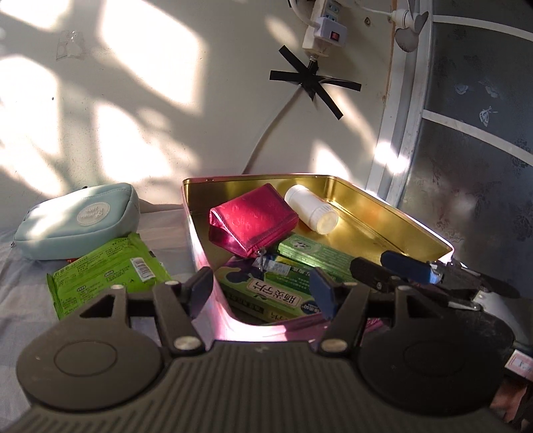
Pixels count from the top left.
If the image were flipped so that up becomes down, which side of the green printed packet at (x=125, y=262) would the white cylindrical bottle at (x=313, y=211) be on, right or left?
right
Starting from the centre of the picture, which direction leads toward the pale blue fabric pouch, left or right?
left
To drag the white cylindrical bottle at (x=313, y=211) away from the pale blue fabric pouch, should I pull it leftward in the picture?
no
